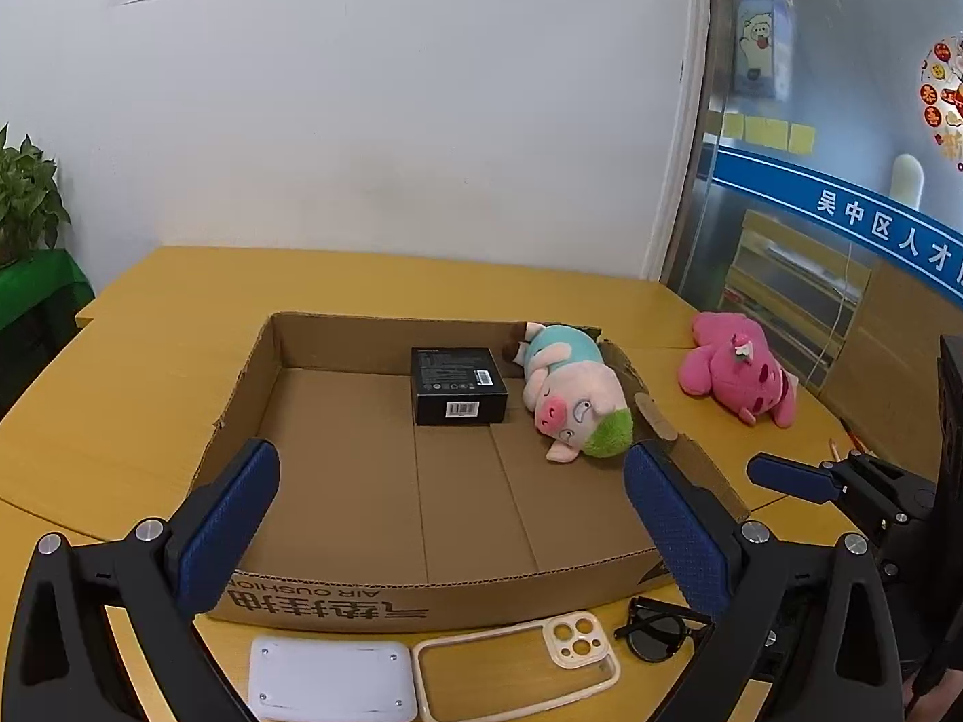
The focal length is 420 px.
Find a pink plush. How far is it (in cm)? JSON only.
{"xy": [736, 374], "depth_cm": 52.5}
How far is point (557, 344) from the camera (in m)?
0.47
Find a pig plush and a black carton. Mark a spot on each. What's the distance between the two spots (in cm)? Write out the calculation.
Pig plush: pixel (570, 394), depth ≈ 41.1 cm
Black carton: pixel (458, 387), depth ≈ 44.8 cm
Gap across the image ≈ 11.4 cm
Depth gap = 44.8 − 41.1 = 3.7 cm
Total distance = √(gap across the image² + depth gap²) = √(11.4² + 3.7²) = 12.0 cm
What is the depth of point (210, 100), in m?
0.73
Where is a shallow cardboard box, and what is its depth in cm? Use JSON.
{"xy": [390, 594], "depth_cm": 20.3}
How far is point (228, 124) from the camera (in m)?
0.77
